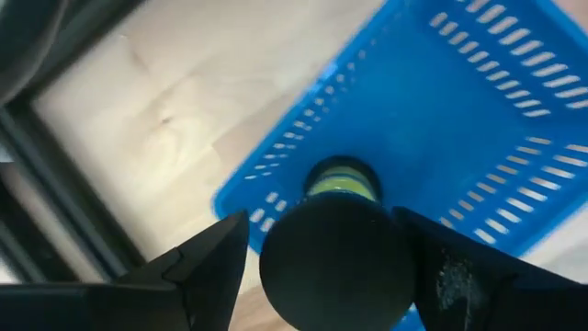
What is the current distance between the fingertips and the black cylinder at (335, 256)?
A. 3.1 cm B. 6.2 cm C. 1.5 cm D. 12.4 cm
A. 3.1 cm
